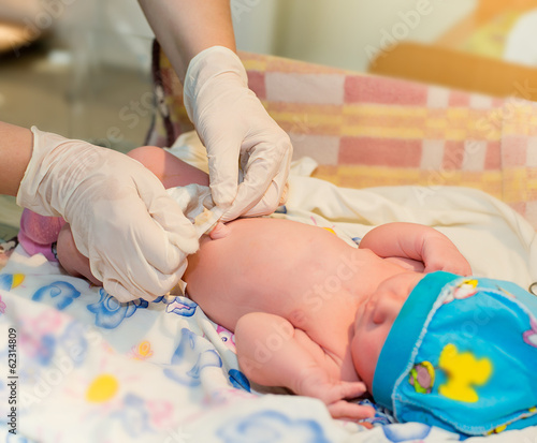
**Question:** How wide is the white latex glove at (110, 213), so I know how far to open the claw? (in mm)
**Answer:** 87

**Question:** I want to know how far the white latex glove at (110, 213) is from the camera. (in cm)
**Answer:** 67.5

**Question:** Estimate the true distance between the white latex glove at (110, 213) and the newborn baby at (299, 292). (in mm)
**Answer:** 172

